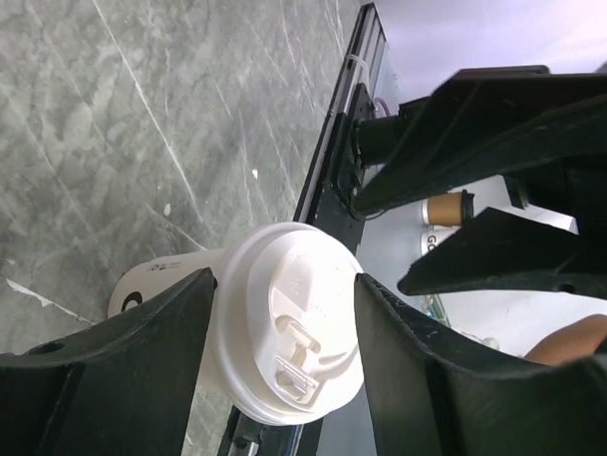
Q1. The surface at column 2, row 317 is how far from the camera?
Options: 319 millimetres | 170 millimetres
A1. 170 millimetres

Q2. Which is farther away in this picture, the surface at column 363, row 131 or the lid at column 295, row 341?
Options: the lid at column 295, row 341 | the surface at column 363, row 131
A2. the surface at column 363, row 131

Q3. Give the depth of the surface at column 135, row 269 relative to the camera.
Options: 223 millimetres | 83 millimetres | 136 millimetres
A3. 223 millimetres

Q4. Can you tell how far the surface at column 332, row 328 is from the camera?
Options: 175 millimetres | 61 millimetres | 103 millimetres | 296 millimetres
A4. 175 millimetres

Q5. Tell me the distance between the camera and the surface at column 365, row 114.
Options: 230 millimetres | 363 millimetres | 574 millimetres
A5. 574 millimetres

